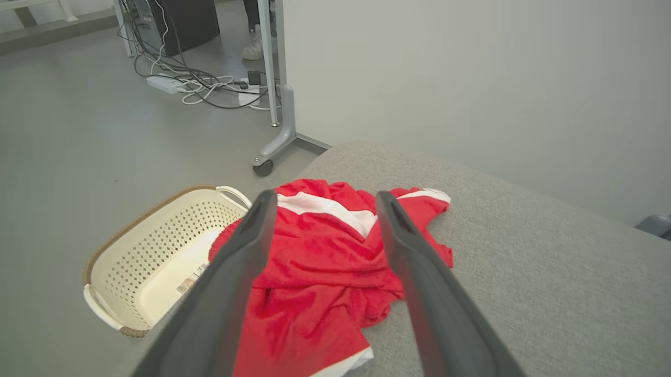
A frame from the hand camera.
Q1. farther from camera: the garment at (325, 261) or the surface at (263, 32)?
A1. The surface at (263, 32) is the farther one.

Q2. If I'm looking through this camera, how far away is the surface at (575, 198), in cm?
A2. 55.9 centimeters.

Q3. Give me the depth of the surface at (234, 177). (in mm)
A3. It's roughly 861 millimeters from the lens.

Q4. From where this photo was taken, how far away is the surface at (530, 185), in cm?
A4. Roughly 59.4 centimeters from the viewpoint.

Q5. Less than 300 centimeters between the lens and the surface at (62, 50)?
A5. Yes.

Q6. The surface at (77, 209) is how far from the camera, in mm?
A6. 778 millimeters from the camera.

